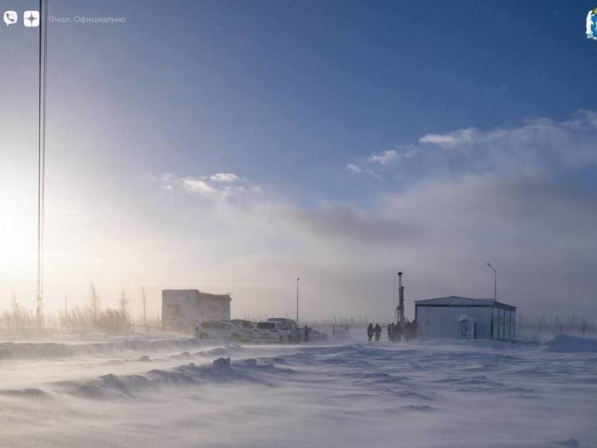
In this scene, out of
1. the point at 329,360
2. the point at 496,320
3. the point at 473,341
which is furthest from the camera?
the point at 496,320

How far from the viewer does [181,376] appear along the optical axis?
45.0ft

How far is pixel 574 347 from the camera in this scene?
111 ft

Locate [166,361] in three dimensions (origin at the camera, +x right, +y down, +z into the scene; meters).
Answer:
(-4.39, 4.56, 20.42)

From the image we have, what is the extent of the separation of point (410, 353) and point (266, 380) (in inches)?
555

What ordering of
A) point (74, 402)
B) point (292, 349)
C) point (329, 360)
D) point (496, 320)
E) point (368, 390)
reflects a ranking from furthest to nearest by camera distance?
point (496, 320) > point (292, 349) > point (329, 360) > point (368, 390) > point (74, 402)

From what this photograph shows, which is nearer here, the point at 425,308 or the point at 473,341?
the point at 473,341

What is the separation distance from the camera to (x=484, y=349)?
3381 cm

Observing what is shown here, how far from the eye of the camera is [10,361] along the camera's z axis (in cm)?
1970

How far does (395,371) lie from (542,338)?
47329 mm

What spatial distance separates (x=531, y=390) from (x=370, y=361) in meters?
9.03

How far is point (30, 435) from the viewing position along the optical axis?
24.7ft

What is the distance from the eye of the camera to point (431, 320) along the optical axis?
44594 millimetres

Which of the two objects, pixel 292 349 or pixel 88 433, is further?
pixel 292 349

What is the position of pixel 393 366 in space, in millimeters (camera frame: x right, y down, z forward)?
(3182, 4779, 20672)

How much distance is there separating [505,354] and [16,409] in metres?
23.9

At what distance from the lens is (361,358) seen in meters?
24.3

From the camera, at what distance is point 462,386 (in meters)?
14.7

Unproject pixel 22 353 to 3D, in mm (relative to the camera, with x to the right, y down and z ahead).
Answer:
(-9816, 4574, 21875)

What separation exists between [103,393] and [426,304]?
1447 inches

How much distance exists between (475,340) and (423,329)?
6.54m

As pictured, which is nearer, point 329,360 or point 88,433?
point 88,433

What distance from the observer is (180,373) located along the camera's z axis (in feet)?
45.8
